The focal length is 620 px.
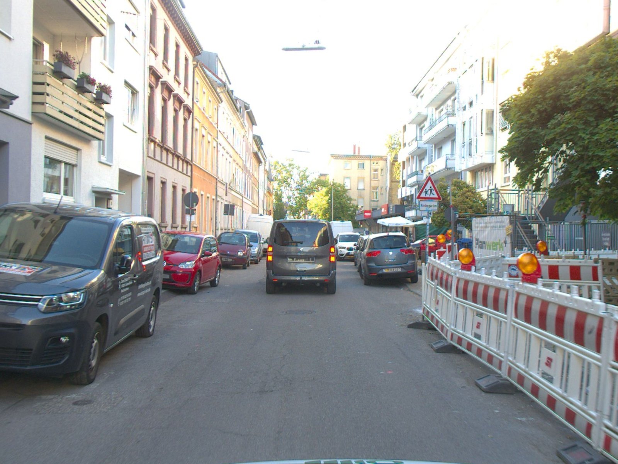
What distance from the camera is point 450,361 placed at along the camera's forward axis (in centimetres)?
793

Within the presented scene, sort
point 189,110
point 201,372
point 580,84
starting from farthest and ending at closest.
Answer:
1. point 189,110
2. point 580,84
3. point 201,372

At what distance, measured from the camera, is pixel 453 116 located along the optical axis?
4188 cm

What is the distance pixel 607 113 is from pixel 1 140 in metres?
11.2

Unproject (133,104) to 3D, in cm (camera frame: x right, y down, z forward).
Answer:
(-645, -444, 2300)

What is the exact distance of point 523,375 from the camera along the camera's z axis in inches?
241

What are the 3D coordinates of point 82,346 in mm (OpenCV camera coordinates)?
(-2241, 1081, 6224)

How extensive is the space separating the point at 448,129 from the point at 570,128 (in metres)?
33.3

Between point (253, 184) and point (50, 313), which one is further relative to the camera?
point (253, 184)

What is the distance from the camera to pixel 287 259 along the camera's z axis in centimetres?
1563

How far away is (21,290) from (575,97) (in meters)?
8.87

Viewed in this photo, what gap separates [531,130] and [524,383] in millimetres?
6331

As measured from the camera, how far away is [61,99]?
14.6m

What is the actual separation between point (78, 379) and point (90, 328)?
0.55 m

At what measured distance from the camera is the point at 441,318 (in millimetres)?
9496

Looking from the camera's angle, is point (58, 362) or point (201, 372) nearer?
point (58, 362)

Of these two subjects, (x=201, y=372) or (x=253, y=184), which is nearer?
(x=201, y=372)

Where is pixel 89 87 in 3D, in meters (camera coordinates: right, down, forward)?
(-5.47, -3.43, 15.62)

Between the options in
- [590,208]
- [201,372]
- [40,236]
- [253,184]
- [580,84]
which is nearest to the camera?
[201,372]

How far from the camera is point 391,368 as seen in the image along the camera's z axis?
23.8 feet

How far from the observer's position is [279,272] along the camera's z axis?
15606 millimetres

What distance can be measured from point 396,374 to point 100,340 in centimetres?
329

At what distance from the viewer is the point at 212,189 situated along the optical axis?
4243 centimetres
